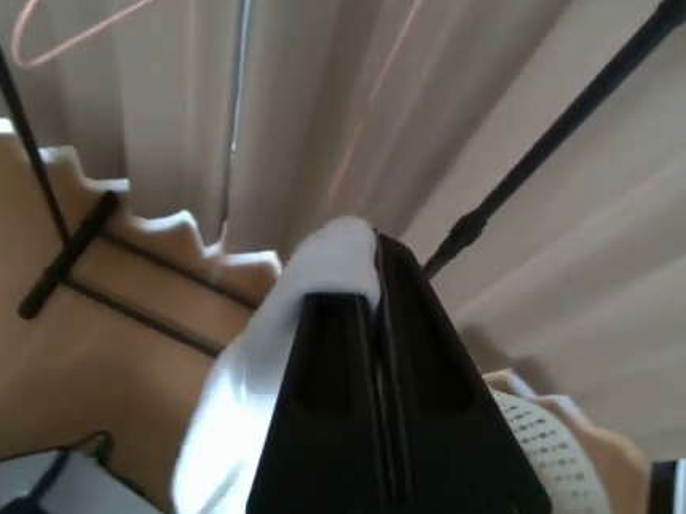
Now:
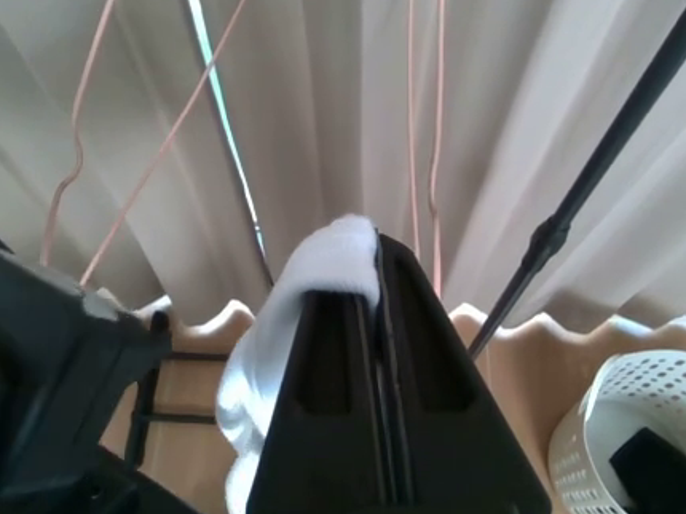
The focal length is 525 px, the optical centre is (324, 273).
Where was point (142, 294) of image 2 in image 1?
[105, 168]
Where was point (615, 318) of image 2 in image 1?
[509, 372]
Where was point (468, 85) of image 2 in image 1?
[460, 87]
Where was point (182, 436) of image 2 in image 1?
[84, 309]
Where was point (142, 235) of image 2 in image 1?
[128, 103]
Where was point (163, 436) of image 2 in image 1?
[67, 302]
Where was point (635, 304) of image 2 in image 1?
[530, 365]
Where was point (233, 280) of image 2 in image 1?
[194, 189]
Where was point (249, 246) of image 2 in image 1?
[220, 158]
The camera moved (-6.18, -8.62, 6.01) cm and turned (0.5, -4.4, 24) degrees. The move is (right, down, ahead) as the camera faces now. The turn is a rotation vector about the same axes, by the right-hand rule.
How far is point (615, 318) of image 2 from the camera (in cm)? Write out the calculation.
Same point in image 1: (509, 372)
Lens distortion: small
With the camera's turn undone = (509, 372) rotated by (-0.5, 4.4, -24) degrees = (581, 285)
Disparity in x = 581 - 615 = -34 px
Pixels from centre = 581 - 324 = 257 px
Depth = (focal length · move right - pixels from centre · move ahead) / disparity = (525 · (-6.18) - 257 · 6.01) / (-34) = (-3244.5 - 1544.57) / (-34) = -4789.07 / (-34) = 140.9 cm
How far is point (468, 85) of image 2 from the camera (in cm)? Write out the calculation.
Same point in image 1: (460, 87)
Lens distortion: small
With the camera's turn undone = (460, 87) rotated by (-0.5, 4.4, -24) degrees = (414, 41)
Disparity in x = 414 - 468 = -54 px
Pixels from centre = 414 - 324 = 90 px
Depth = (focal length · move right - pixels from centre · move ahead) / disparity = (525 · (-6.18) - 90 · 6.01) / (-54) = (-3244.5 - 540.9) / (-54) = -3785.4 / (-54) = 70.1 cm
